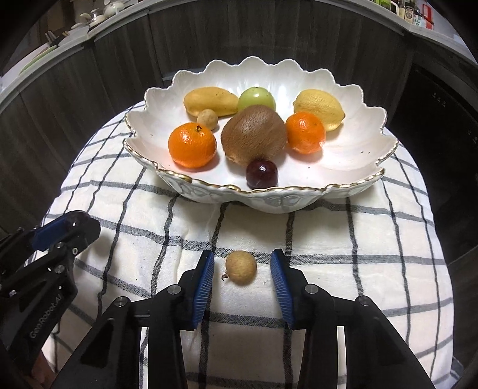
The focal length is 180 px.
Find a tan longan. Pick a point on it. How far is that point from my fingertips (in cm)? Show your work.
Where the fingertips would meet: pixel (243, 256), depth ≈ 12.9 cm
Tan longan: pixel (240, 267), depth ≈ 12.0 cm
Forward = object depth - fingertip depth = 12.0 - 12.9 = -0.9 cm
Right of the fingertips ≈ -0.2 cm
Down from the fingertips ≈ 0.5 cm
Total distance = √(forward² + right² + down²) = √((-0.9)² + (-0.2)² + 0.5²) = 1.0 cm
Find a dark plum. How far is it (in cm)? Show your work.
Location: (262, 173)
Edges: (246, 174), (277, 172)
Apparent span = √((277 - 246)² + (174 - 172)²) = 31 px
Physical span ≈ 2.7 cm
Depth = focal length × physical span / apparent span = 180 × 2.7 / 31 = 15.7 cm
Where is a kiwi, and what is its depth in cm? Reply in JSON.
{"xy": [254, 134], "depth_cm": 14.6}
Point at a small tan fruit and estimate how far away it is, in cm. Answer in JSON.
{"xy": [207, 119], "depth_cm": 19.9}
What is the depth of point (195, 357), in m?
0.095
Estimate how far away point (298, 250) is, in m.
0.141
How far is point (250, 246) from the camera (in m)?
0.144
